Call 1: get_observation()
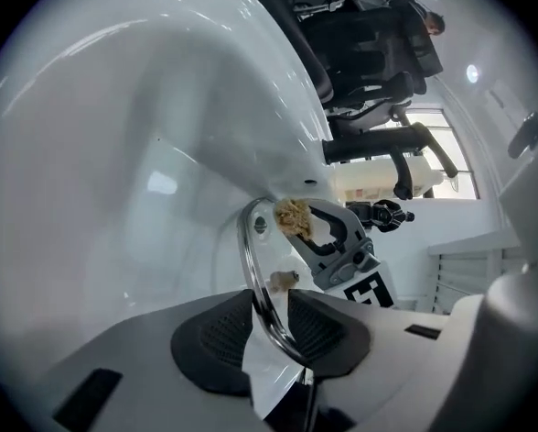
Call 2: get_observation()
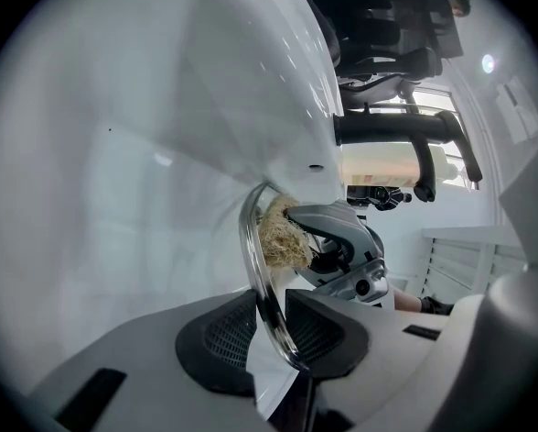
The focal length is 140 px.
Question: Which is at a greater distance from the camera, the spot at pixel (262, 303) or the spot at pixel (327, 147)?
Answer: The spot at pixel (327, 147)

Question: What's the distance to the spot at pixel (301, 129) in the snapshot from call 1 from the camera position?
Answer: About 5.5 inches

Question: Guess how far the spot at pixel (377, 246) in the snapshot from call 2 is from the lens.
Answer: About 4.9 inches

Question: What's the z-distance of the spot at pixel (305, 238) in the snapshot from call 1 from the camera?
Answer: About 7.0 inches

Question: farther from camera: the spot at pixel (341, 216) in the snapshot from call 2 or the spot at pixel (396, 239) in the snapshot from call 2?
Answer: The spot at pixel (396, 239) in the snapshot from call 2

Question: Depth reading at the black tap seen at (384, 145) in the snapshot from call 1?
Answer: About 6.3 inches

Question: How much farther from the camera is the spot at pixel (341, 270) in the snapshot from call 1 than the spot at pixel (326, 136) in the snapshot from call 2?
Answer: 1.4 inches

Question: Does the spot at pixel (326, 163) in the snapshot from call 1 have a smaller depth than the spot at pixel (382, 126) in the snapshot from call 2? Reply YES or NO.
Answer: NO

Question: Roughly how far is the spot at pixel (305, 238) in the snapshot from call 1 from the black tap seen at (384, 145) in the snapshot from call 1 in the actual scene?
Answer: About 7.2 inches

